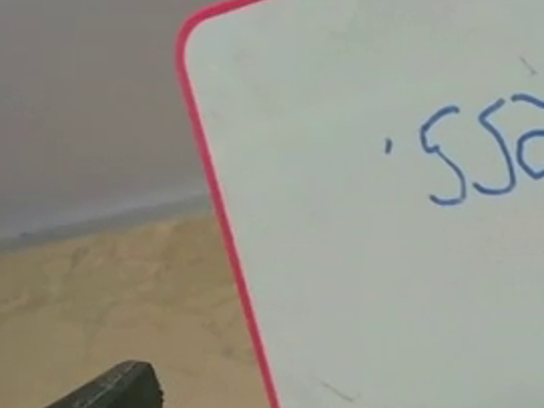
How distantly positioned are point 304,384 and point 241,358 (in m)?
0.196

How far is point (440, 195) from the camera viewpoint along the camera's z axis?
16.70 inches

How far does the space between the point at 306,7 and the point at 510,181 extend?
5.18 inches

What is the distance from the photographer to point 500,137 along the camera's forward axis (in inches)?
15.94

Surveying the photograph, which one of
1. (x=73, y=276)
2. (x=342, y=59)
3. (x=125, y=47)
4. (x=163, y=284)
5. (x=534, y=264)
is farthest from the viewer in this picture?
(x=73, y=276)

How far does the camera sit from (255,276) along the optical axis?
48.2cm

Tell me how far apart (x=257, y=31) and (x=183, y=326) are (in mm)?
345

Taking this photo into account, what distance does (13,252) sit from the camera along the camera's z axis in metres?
0.965

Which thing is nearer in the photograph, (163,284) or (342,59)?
(342,59)

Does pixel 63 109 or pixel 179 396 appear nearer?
pixel 179 396

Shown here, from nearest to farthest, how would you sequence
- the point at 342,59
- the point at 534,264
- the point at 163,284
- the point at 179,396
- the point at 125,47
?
the point at 534,264, the point at 342,59, the point at 179,396, the point at 125,47, the point at 163,284

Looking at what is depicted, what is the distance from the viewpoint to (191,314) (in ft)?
2.418

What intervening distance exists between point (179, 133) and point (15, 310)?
0.254m

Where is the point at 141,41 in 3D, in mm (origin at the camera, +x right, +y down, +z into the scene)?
(-100, -127, 725)

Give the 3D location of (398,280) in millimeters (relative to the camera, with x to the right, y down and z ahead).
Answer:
(65, 39, 442)

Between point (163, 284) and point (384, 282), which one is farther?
point (163, 284)

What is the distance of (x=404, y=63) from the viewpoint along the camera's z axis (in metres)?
0.420

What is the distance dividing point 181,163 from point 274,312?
1.215 feet

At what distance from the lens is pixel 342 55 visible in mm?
435

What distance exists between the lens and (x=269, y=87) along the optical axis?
45.7 cm

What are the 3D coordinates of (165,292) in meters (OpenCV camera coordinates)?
(-0.090, 0.078, 0.779)

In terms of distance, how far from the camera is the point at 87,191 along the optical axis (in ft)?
2.974

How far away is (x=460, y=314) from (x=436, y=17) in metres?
0.145
